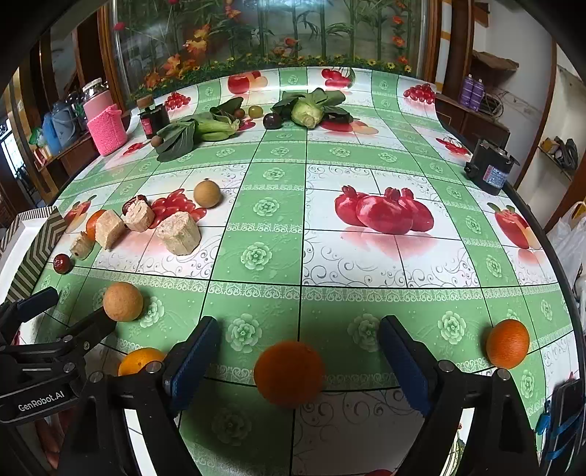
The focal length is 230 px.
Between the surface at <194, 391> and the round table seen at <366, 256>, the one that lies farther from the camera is the round table seen at <366, 256>.
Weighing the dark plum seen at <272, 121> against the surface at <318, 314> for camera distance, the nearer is the surface at <318, 314>.
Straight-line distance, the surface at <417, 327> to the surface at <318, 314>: 0.061 m.
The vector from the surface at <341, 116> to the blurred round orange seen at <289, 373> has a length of 0.337 m.
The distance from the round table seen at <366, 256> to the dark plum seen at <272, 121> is 0.249 m.
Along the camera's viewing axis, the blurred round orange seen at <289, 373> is 0.084 m out.
